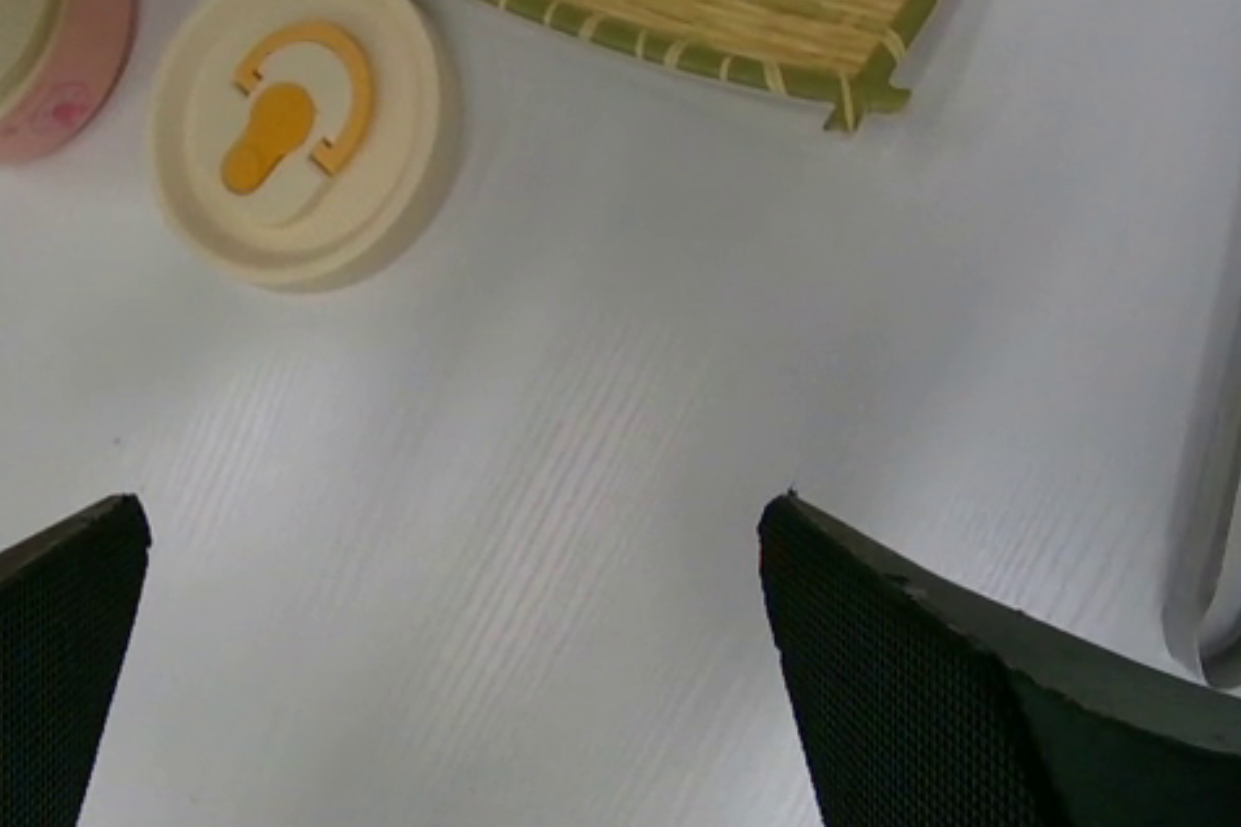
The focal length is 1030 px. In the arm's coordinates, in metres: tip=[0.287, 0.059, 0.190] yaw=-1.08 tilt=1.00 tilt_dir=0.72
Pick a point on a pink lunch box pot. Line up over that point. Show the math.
Pink lunch box pot: pixel (29, 71)
Where the gripper would land: (639, 495)
Offset right in the picture ≈ -0.205 m
Offset up in the picture ≈ 0.144 m
Picture right, in the arm's axes = (cos(yaw), sin(yaw)) = (cos(-1.08), sin(-1.08)) = (0.471, -0.882)
Picture up, in the arm's axes = (-sin(yaw), cos(yaw)) = (0.882, 0.471)
Move = offset right × picture right + offset up × picture up = -0.205 × (0.471, -0.882) + 0.144 × (0.882, 0.471) = (0.030, 0.249) m
Target = tip + move = (0.287, 0.059) + (0.030, 0.249) = (0.317, 0.308) m
Distance to move = √(0.030² + 0.249²) = 0.251 m
Lined up before the move (within 0.02 m)? 0.251 ≥ 0.02, so no
